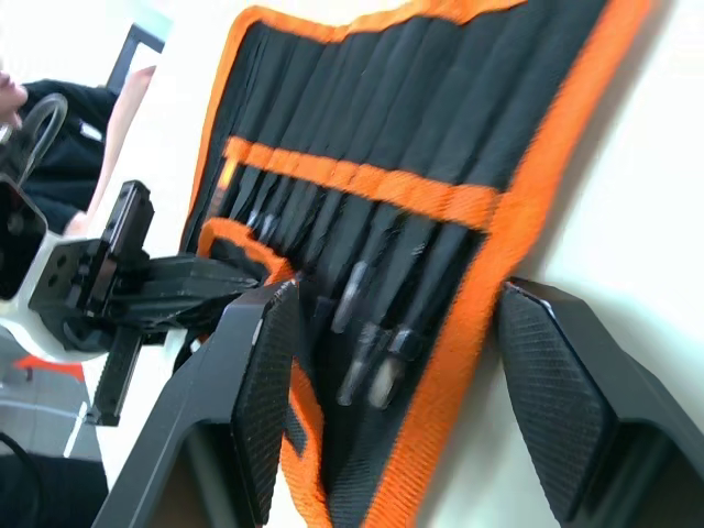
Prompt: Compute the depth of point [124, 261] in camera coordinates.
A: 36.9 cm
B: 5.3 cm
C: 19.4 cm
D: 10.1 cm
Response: C

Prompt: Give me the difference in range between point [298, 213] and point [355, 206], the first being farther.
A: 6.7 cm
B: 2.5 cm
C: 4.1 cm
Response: B

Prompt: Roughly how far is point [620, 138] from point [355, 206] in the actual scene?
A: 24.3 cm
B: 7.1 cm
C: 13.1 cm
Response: B

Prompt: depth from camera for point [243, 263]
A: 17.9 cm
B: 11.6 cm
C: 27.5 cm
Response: A

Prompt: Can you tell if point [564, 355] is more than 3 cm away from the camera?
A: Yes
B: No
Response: A

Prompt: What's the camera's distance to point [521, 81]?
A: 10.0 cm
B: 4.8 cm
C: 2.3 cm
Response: A

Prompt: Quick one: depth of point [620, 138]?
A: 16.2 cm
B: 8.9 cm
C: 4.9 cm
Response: B

